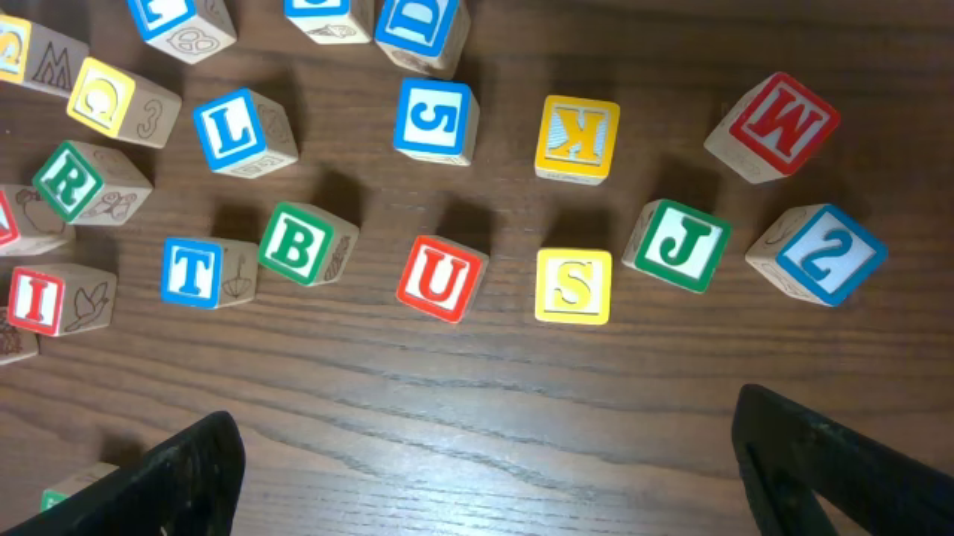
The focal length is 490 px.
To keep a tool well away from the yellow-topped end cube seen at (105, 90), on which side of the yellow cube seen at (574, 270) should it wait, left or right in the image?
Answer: right
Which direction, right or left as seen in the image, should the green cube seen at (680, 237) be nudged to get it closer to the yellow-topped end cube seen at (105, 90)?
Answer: left
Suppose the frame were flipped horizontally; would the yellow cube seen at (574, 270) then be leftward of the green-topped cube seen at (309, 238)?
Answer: yes
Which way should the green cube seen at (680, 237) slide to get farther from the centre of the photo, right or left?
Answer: right
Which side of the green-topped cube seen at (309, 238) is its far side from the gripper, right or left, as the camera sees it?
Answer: left
